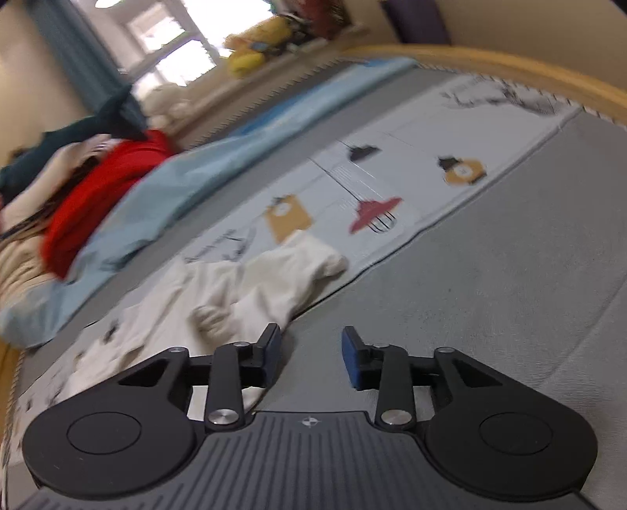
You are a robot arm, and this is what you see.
Next, the distance between the spot at (220, 200) and the spot at (396, 307). Answer in centimetres. No need to be exact. Use a full sentence. -> The 3D distance between the spot at (220, 200) and the spot at (396, 307) comes to 49 centimeters.
Is the spot at (245, 105) less than 50 centimeters from the camera? (yes/no) -> No
How far back from the lens is the spot at (220, 200) in centimetres? No need to be exact. Use a full sentence. -> The spot at (220, 200) lies at roughly 62 centimeters from the camera.
I'm wondering how far the spot at (312, 68) is from the spot at (305, 86). Answer in centimetres. No need to be exact. Use a full sentence. -> Between the spot at (305, 86) and the spot at (312, 68), the distance is 21 centimeters.
camera to the spot at (305, 86) distance pls
Answer in centimetres. No need to be exact. Tell me briefly. -> The depth of the spot at (305, 86) is 100 centimeters.
The spot at (396, 307) is how far from the camera in centimetres? No need to be exact. Tell me briefly. -> The depth of the spot at (396, 307) is 26 centimeters.
Of the spot at (312, 68) and the spot at (417, 243), which sits deeper in the scene? Use a full sentence. -> Between the spot at (312, 68) and the spot at (417, 243), the greater distance from the camera belongs to the spot at (312, 68).
